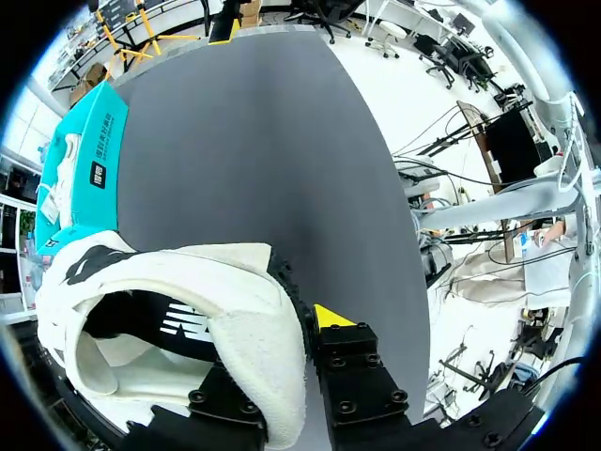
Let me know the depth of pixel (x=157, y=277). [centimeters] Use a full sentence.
Looking through the camera, pixel (x=157, y=277) is about 6 cm away.

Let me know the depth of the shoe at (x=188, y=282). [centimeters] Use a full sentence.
Looking through the camera, the shoe at (x=188, y=282) is about 7 cm away.

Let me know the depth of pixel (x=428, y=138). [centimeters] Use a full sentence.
Looking through the camera, pixel (x=428, y=138) is about 136 cm away.

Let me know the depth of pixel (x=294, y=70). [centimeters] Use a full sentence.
Looking through the camera, pixel (x=294, y=70) is about 42 cm away.

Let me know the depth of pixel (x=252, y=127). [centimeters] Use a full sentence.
Looking through the camera, pixel (x=252, y=127) is about 38 cm away.

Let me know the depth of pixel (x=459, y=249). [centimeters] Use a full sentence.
Looking through the camera, pixel (x=459, y=249) is about 126 cm away.

